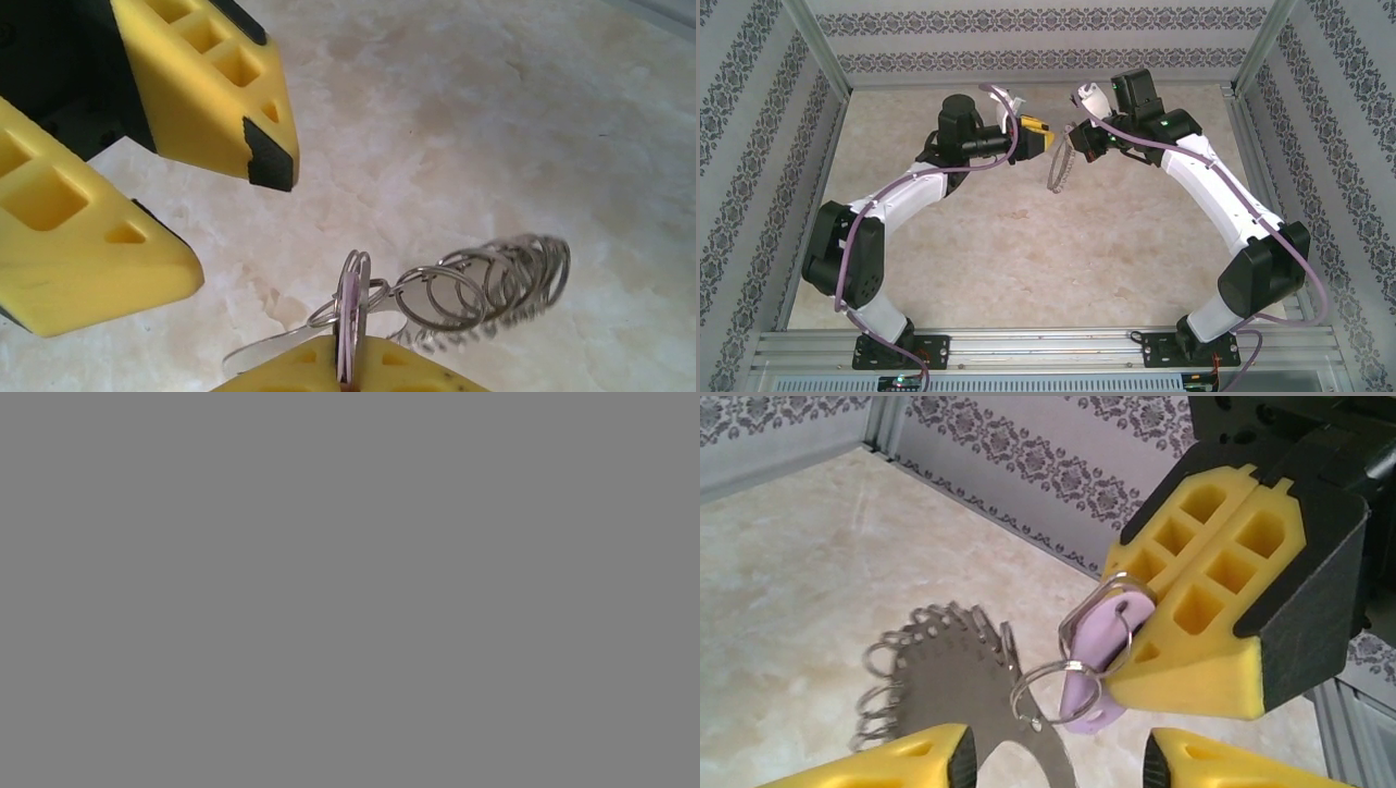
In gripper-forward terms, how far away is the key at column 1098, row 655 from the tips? 0.031 m
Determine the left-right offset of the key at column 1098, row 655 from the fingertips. 0.009 m to the right
